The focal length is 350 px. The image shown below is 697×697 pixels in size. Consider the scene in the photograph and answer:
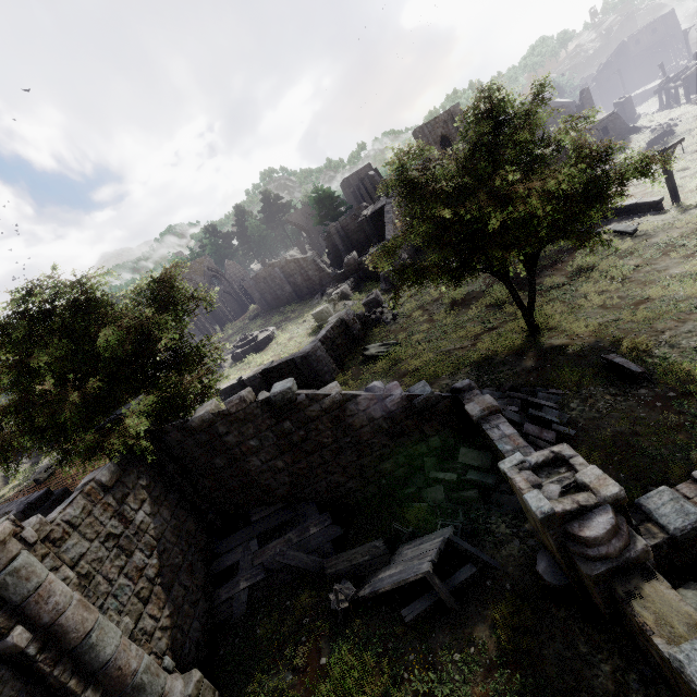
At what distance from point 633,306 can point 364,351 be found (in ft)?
43.1

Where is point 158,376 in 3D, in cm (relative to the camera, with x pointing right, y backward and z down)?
(-731, -1341, 107)

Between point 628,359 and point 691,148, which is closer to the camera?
point 628,359

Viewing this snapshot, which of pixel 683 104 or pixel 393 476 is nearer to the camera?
pixel 393 476

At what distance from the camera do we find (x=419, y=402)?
34.2 ft

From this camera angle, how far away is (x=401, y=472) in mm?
11141

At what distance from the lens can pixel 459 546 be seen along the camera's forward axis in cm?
810

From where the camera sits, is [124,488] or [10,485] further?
[10,485]

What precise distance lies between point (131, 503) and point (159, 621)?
2.76 metres

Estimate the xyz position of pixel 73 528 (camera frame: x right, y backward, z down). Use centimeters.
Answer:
(-585, -741, 383)

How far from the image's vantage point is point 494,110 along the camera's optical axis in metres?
11.8

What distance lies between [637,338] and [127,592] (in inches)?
662

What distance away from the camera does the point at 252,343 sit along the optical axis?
3216 centimetres

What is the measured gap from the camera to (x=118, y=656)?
640 cm

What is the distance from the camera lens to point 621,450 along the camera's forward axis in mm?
9172

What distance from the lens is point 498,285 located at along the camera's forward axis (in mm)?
21234

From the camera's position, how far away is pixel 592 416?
34.4 ft

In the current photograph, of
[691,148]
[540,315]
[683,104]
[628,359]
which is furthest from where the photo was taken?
[683,104]

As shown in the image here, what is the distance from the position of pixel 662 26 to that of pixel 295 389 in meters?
94.5

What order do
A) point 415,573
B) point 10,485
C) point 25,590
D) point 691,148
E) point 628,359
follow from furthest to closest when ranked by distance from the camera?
1. point 10,485
2. point 691,148
3. point 628,359
4. point 415,573
5. point 25,590

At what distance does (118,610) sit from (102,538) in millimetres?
1502

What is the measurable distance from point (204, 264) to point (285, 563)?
4606 cm

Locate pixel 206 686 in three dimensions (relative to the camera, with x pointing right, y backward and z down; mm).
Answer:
(-3009, -7379, 7160)
